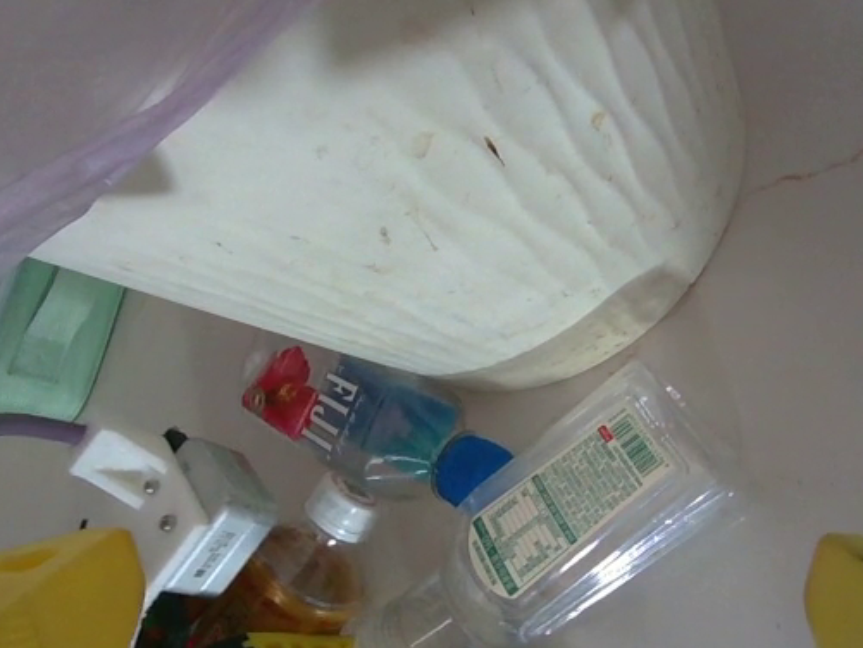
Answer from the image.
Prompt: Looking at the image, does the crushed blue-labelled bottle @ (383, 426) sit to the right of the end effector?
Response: No

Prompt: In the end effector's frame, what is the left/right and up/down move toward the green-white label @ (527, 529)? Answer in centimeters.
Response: 1.9 centimetres to the right, then 9.1 centimetres down

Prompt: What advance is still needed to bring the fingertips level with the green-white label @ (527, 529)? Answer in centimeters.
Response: Roughly 10.3 centimetres

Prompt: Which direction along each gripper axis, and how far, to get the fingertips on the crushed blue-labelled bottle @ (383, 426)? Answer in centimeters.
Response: 3.8 centimetres to the left, then 9.5 centimetres down, then 16.8 centimetres forward

